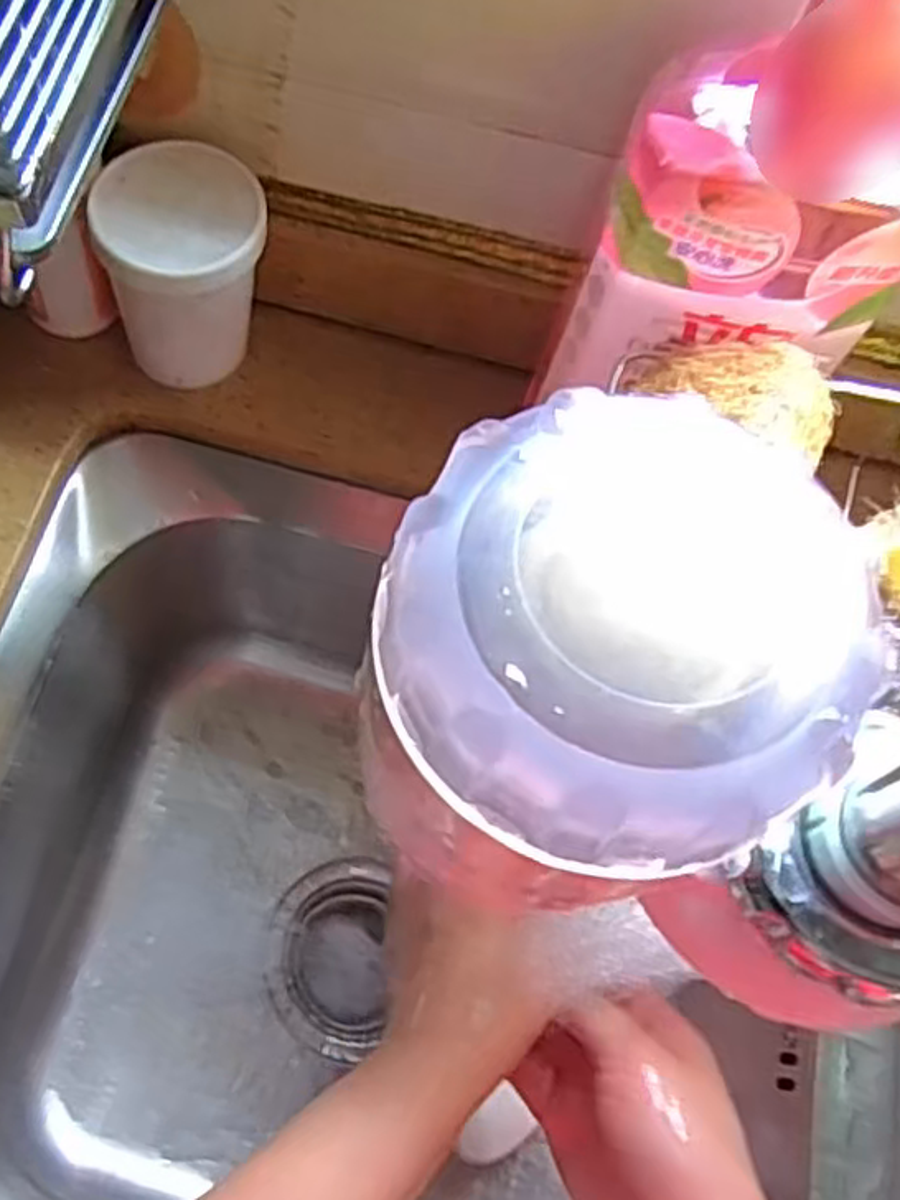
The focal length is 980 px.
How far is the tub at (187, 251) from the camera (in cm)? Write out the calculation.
Endpoints: (176, 139), (176, 389)
Physical size ≈ 11.0 cm
Size in the image = 389 - 139 = 250 px
Distance = focal length × physical size / size in the image = 980 × 11.0 / 250 = 43.1 cm
